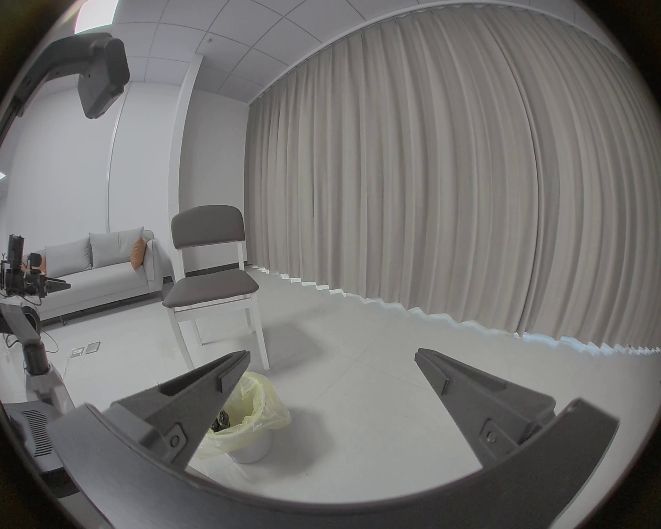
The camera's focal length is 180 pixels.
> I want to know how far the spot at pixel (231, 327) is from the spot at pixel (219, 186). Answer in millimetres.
2282 millimetres.
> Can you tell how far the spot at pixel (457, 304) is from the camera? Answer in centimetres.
109.5 centimetres.
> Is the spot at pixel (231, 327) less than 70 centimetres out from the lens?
Nope.
